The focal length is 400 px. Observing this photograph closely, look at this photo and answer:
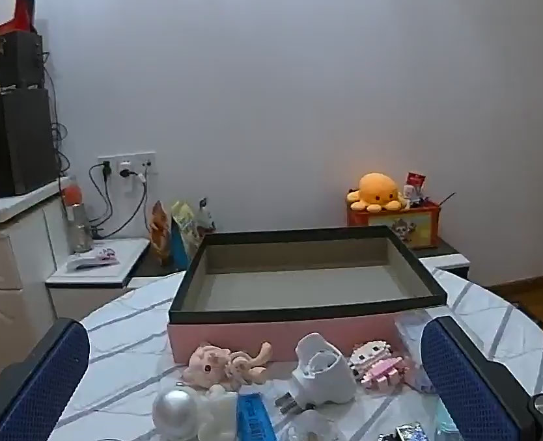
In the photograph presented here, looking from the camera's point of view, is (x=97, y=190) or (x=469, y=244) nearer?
(x=97, y=190)

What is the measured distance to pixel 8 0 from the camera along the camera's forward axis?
105.6 centimetres

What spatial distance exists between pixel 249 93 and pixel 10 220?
0.960 metres

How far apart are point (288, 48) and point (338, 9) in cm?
25.8

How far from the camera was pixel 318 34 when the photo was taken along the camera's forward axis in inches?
55.06

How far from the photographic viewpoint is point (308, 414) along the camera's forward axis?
287mm

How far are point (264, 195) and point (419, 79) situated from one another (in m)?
0.785

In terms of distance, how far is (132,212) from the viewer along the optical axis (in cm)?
154.1

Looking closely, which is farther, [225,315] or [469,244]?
[469,244]

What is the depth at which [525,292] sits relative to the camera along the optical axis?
1.755 meters

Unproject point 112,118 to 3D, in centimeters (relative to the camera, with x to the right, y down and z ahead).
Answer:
(-61.6, -39.8, 144.5)

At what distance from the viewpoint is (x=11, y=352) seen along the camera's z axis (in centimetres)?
112.8

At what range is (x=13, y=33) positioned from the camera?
1.069 m

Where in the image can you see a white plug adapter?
(322,371)

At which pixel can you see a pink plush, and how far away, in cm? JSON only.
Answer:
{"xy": [225, 361], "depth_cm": 32.9}

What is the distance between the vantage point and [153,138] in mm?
1478

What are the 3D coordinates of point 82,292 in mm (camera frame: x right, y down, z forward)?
(-630, 247, 1226)

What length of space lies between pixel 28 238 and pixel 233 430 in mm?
1159

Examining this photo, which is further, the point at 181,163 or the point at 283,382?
the point at 181,163
